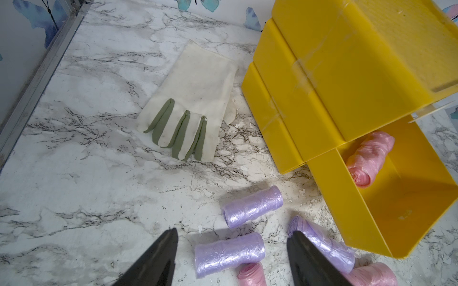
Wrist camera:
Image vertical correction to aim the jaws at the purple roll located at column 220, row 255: Down
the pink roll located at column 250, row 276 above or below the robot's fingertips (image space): Below
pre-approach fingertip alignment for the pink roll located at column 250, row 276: Right 2.6 cm / down 16.4 cm
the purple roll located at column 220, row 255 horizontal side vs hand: Left
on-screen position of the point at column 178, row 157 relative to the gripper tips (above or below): Above
